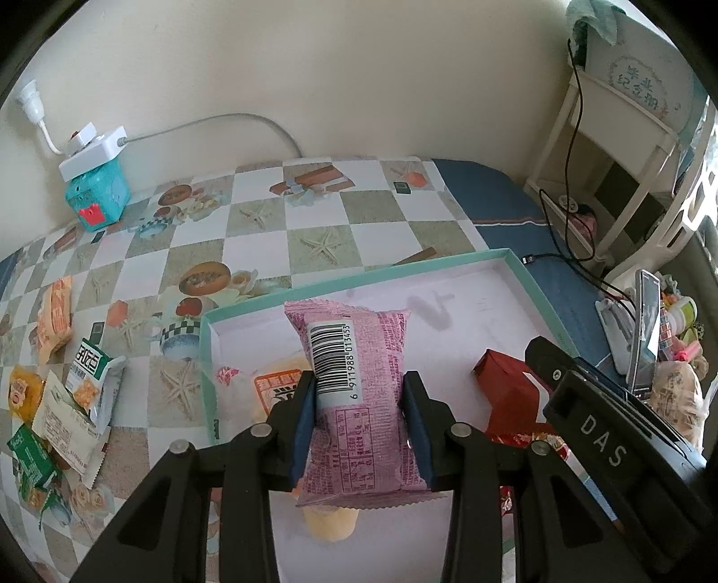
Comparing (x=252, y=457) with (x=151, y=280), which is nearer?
(x=252, y=457)

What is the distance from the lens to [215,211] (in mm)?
274

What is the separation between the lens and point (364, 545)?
0.419ft

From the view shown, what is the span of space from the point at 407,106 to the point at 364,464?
1.375 ft

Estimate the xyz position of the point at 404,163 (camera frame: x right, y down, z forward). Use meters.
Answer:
(0.066, -0.206, 0.349)

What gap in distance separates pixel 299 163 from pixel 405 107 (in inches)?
6.93

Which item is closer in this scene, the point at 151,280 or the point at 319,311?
the point at 319,311

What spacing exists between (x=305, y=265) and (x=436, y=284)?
0.395 ft

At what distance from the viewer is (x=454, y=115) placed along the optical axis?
1.094 ft

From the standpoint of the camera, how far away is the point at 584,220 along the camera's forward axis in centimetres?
40.8

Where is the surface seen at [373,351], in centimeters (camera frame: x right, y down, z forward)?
(0.6, 1.8, 11.2)

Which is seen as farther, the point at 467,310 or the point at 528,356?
the point at 467,310

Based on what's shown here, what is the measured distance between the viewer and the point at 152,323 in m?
0.193

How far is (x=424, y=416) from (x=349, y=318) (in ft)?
0.183

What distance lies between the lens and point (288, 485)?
61mm

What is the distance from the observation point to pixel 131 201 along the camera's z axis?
0.279m

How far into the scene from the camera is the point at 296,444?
0.071m
